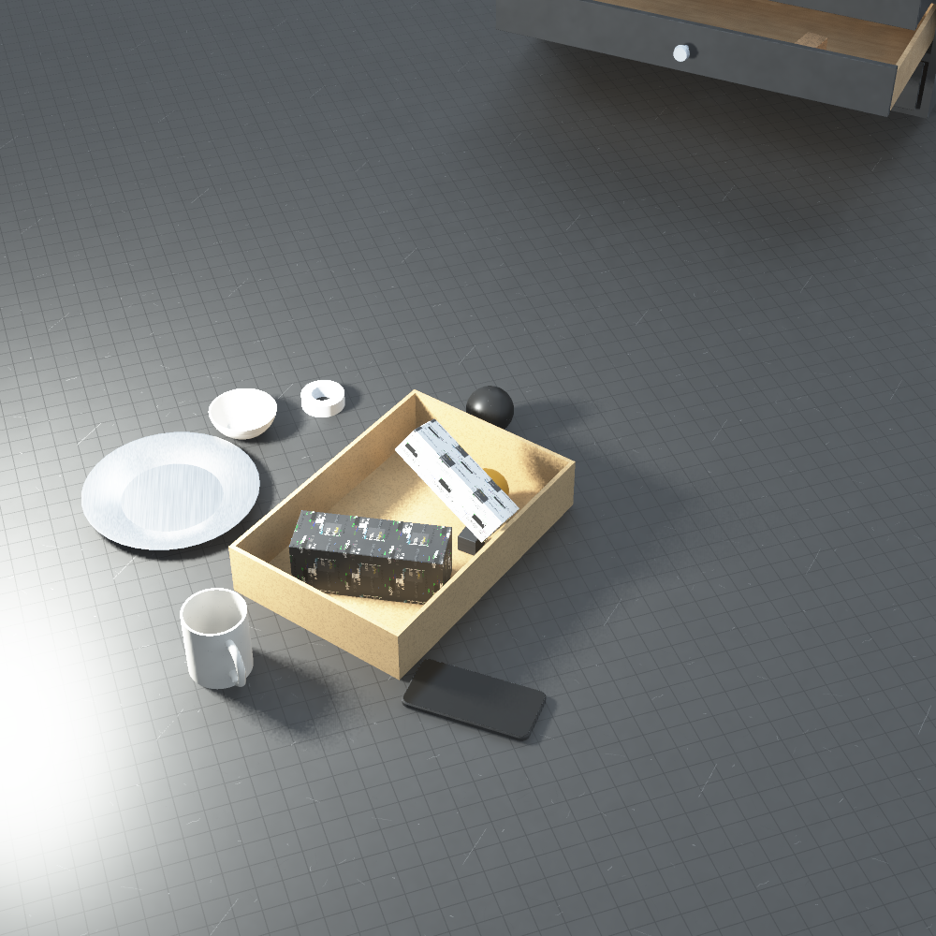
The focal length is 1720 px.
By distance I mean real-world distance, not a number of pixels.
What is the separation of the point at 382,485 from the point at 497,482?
17.3cm

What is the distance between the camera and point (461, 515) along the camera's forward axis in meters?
2.14

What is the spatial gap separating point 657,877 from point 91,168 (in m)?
1.67

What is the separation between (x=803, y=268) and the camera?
2.69 meters

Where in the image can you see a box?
[457,479]

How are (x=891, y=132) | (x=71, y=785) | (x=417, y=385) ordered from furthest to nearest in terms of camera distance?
(x=891, y=132)
(x=417, y=385)
(x=71, y=785)

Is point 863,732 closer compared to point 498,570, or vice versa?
point 863,732

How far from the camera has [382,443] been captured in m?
2.32

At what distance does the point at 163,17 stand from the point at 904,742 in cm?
211.1

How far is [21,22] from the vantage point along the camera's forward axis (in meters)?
3.32

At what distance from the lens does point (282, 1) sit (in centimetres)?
339.0

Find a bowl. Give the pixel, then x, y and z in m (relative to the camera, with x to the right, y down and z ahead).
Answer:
(242,413), at (-0.315, -0.077, 2.415)

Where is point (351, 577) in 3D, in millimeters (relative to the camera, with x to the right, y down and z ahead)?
(-144, 134, 2124)

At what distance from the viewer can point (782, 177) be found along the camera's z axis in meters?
2.90

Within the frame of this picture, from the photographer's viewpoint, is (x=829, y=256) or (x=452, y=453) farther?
(x=829, y=256)

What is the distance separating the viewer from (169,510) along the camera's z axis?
2.27m

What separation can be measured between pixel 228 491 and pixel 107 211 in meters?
0.75

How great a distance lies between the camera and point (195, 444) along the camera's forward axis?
92.60 inches

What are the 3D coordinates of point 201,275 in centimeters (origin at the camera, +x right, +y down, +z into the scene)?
(-41.4, -29.9, 268.0)
